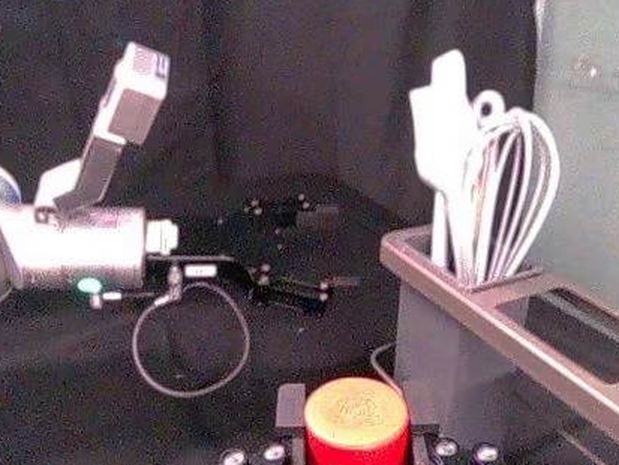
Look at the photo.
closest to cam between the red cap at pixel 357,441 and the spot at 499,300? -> The red cap at pixel 357,441 is closer.
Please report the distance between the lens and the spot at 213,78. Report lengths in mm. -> Depth: 818 mm.
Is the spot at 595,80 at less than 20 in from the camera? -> No.
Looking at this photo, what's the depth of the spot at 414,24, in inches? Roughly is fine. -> Roughly 34 in from the viewpoint.
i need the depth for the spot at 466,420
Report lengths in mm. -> It's 320 mm away.
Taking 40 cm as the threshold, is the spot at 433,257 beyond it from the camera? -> No.
